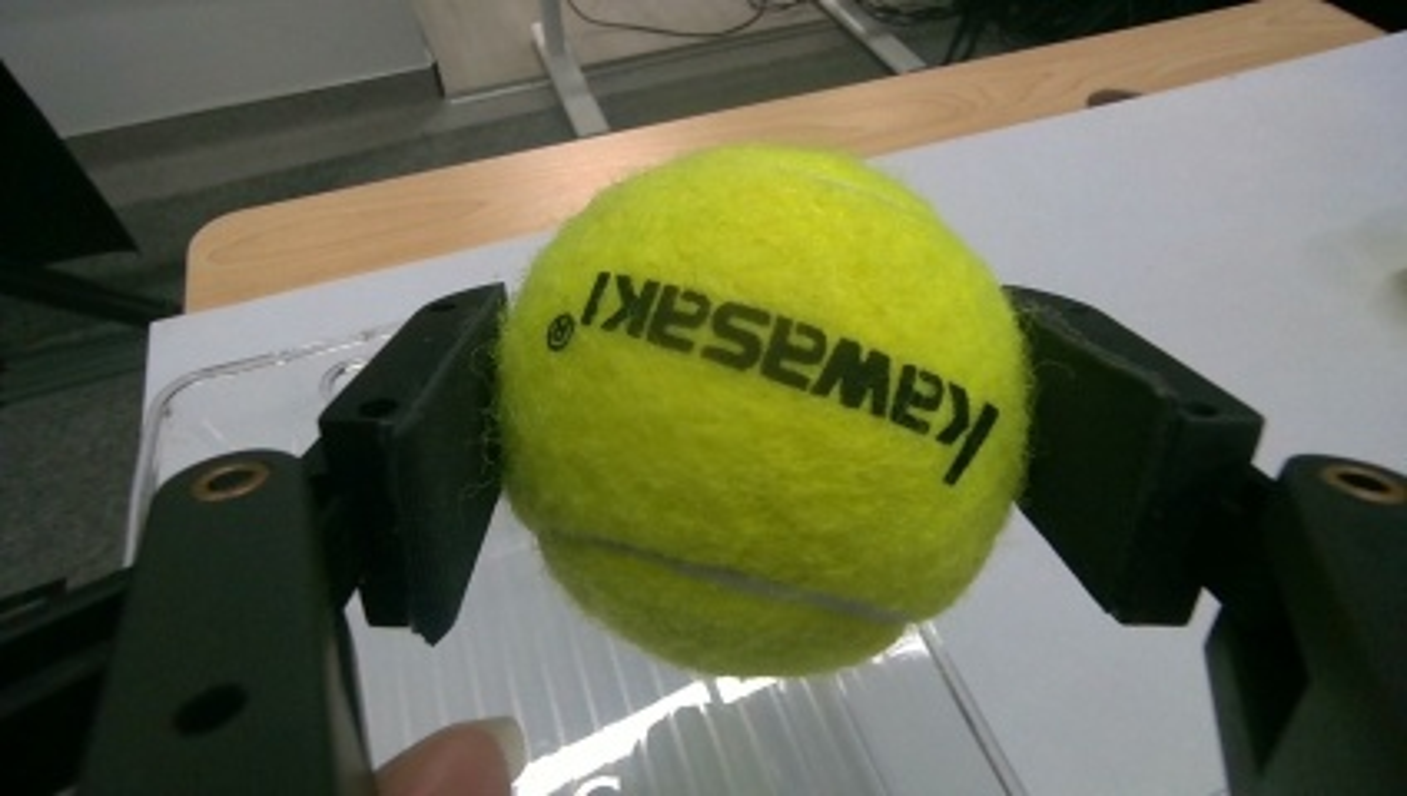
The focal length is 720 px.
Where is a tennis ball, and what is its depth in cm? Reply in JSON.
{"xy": [764, 376], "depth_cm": 7.7}
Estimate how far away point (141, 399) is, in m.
1.089
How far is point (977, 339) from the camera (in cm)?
8.4
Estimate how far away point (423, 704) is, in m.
0.201
